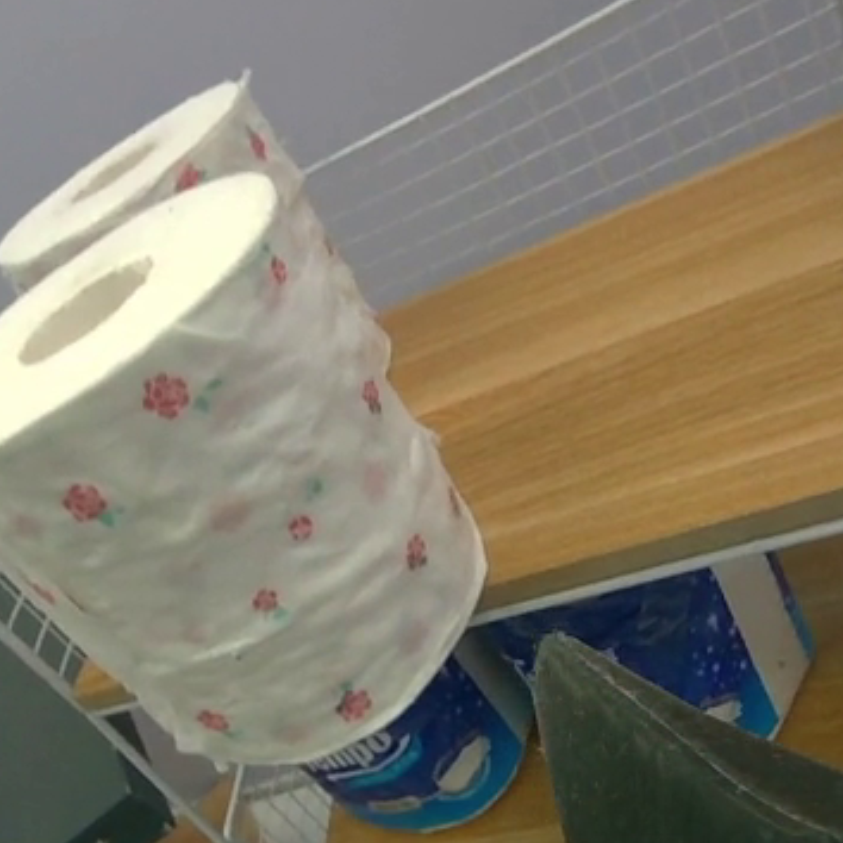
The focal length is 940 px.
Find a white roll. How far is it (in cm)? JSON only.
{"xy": [179, 439], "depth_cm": 18.9}
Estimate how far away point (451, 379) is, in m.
0.343
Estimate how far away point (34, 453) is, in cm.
18.7
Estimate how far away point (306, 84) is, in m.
0.508
